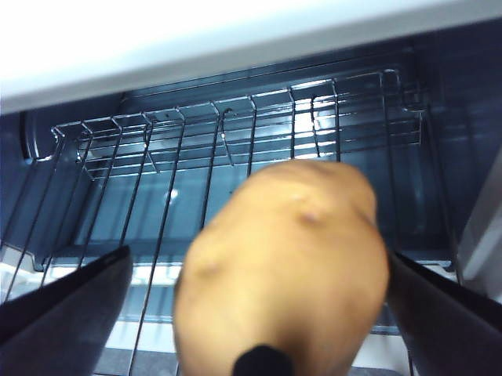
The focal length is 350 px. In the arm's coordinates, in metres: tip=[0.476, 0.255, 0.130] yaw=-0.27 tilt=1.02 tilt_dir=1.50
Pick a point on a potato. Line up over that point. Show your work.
Potato: at (282, 267)
Where the gripper would land: (257, 255)
Offset right in the picture: about 0.019 m
Offset up in the picture: about -0.024 m
Picture right, in the arm's axes = (cos(yaw), sin(yaw)) = (cos(-0.27), sin(-0.27)) = (0.964, -0.267)
Picture up, in the arm's axes = (-sin(yaw), cos(yaw)) = (0.267, 0.964)
Move = offset right * picture right + offset up * picture up = 0.019 * (0.964, -0.267) + (-0.024) * (0.267, 0.964) = (0.012, -0.028) m
Target = tip + move = (0.476, 0.255) + (0.012, -0.028) = (0.488, 0.227) m
Distance to move = sqrt(0.012^2 + (-0.028)^2) = 0.030 m
Already lined up (within 0.02 m)? 0.030 >= 0.02, so no
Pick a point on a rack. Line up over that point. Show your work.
Rack: at (197, 157)
Where the gripper would land: (257, 255)
Offset right in the picture: about -0.076 m
Offset up in the picture: about 0.133 m
Picture right, in the arm's axes = (cos(yaw), sin(yaw)) = (cos(-0.27), sin(-0.27)) = (0.964, -0.267)
Picture up, in the arm's axes = (-sin(yaw), cos(yaw)) = (0.267, 0.964)
Move = offset right * picture right + offset up * picture up = -0.076 * (0.964, -0.267) + 0.133 * (0.267, 0.964) = (-0.038, 0.149) m
Target = tip + move = (0.476, 0.255) + (-0.038, 0.149) = (0.438, 0.404) m
Distance to move = sqrt((-0.038)^2 + 0.149^2) = 0.154 m
Already lined up (within 0.02 m)? 0.154 >= 0.02, so no
